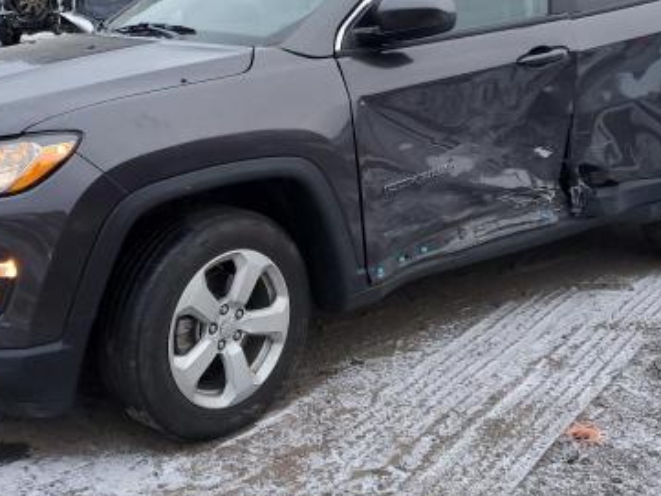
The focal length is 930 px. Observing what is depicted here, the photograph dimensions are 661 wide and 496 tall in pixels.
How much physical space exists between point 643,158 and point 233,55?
81.0 inches

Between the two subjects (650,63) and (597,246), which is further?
(597,246)

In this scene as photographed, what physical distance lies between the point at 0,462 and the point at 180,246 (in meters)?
0.88

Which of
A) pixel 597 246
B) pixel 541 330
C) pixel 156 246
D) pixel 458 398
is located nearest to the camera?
pixel 156 246

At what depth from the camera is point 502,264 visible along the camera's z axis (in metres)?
4.71

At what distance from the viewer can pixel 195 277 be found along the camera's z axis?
2749 millimetres

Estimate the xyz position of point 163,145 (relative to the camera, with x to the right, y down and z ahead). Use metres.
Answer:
(-0.47, -0.29, 2.63)

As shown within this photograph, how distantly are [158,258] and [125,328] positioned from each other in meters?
0.22

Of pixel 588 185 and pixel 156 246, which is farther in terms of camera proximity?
pixel 588 185

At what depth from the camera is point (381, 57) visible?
3167mm

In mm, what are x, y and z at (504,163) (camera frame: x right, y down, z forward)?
(658, -320, 3556)

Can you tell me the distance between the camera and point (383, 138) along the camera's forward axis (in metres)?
3.15

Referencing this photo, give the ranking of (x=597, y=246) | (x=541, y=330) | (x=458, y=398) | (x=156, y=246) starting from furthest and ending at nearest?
(x=597, y=246), (x=541, y=330), (x=458, y=398), (x=156, y=246)

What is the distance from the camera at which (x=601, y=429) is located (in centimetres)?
308

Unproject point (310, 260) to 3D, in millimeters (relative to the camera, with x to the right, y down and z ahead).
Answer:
(-69, 42, 3148)

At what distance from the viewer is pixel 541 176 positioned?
12.2 ft

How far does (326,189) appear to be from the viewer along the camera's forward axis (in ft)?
9.85

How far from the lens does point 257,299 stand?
301 cm

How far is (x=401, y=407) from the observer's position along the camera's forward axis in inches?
127

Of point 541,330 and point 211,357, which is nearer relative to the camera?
point 211,357

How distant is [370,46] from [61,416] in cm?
162

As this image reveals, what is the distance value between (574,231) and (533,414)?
1.07 meters

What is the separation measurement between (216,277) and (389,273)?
0.65m
